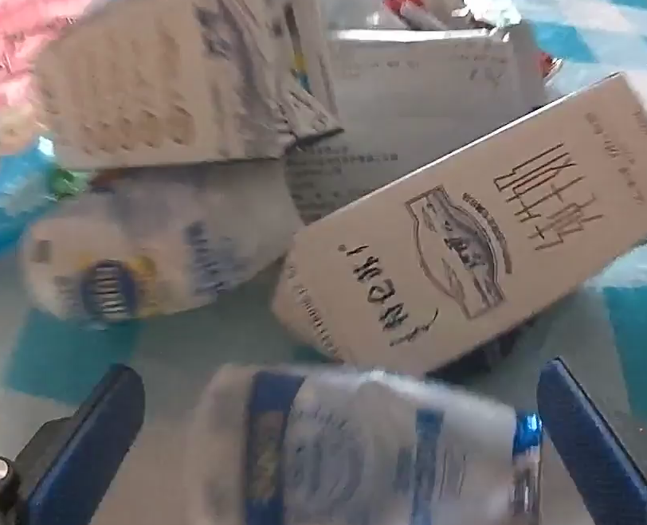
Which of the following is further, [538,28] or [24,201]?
[538,28]

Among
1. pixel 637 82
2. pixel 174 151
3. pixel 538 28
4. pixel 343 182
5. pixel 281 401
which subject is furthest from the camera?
pixel 538 28

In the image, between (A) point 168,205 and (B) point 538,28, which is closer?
(A) point 168,205

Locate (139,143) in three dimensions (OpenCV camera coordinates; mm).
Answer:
(-63, -40, 154)

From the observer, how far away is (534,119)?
0.15 metres

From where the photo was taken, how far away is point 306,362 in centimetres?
16.2

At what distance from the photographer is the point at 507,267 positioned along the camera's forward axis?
0.14 meters

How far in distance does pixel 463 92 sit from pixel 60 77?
164 millimetres

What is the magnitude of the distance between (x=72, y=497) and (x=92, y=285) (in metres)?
0.09

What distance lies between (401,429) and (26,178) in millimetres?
192

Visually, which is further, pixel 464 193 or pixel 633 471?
pixel 464 193

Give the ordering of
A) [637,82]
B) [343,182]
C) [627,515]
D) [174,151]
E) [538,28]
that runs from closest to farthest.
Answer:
[627,515]
[174,151]
[343,182]
[637,82]
[538,28]

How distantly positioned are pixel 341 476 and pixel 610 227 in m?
0.11

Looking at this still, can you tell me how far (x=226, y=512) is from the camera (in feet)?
0.39

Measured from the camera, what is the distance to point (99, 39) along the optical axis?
5.93 inches

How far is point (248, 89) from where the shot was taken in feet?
0.44

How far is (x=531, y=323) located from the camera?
0.16m

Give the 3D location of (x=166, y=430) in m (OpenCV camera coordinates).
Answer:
(-0.052, 0.056, 0.149)

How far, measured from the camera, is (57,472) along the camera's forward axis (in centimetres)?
7.0

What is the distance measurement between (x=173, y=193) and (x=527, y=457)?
0.433 feet

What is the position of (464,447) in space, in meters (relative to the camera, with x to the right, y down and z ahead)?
(0.036, 0.048, 0.116)

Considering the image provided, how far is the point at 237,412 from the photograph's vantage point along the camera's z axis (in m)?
0.13

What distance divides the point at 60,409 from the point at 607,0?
0.50 metres
